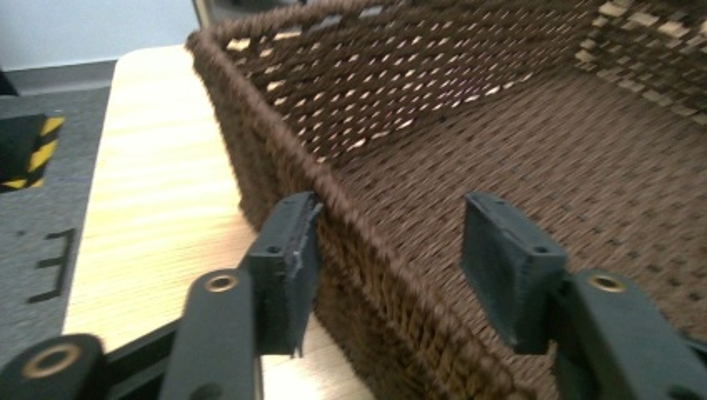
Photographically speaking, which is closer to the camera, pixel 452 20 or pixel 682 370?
pixel 682 370

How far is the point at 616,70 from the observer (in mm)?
349

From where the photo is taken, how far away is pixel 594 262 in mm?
222

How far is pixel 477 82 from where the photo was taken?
30.7 centimetres

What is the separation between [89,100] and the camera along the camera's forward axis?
1.30m

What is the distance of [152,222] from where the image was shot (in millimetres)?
243

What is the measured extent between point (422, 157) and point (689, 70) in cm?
25.8

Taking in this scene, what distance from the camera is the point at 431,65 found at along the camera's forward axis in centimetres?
26.1

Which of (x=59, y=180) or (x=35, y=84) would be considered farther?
(x=35, y=84)

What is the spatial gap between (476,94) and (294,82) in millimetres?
184

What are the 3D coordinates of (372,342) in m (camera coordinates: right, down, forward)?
(0.008, 0.059, 0.150)

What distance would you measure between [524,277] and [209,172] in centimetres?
25.0

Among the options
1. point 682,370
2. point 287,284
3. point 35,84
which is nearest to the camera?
point 682,370

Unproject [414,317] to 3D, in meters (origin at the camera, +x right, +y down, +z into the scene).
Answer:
(0.014, 0.027, 0.084)

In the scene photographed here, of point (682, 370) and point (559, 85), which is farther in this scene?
point (559, 85)

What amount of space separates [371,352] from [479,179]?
158 millimetres

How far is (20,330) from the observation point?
79.3cm

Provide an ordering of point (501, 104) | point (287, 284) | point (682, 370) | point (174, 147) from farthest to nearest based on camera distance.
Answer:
1. point (501, 104)
2. point (174, 147)
3. point (287, 284)
4. point (682, 370)

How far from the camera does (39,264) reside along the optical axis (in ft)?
2.93

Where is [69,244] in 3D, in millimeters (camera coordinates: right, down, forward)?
(-739, 114, 931)

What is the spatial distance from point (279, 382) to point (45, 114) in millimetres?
1530

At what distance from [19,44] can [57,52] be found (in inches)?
4.04

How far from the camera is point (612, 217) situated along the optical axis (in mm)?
246
